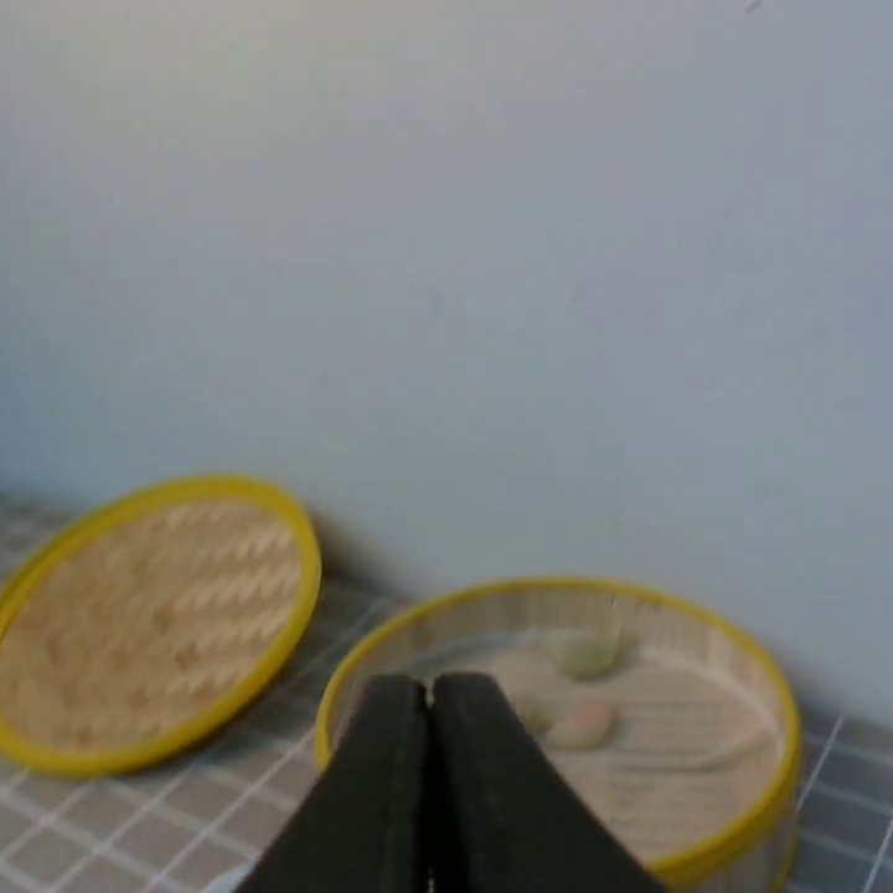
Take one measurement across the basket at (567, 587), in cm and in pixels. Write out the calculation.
Physical size ≈ 26.5 cm
Edges: (366, 637), (798, 788)
Size in the image = √((798 − 366)² + (788 − 637)²) = 458 px
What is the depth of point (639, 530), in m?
0.721
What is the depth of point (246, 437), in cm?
89.8
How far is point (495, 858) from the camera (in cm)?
8.0
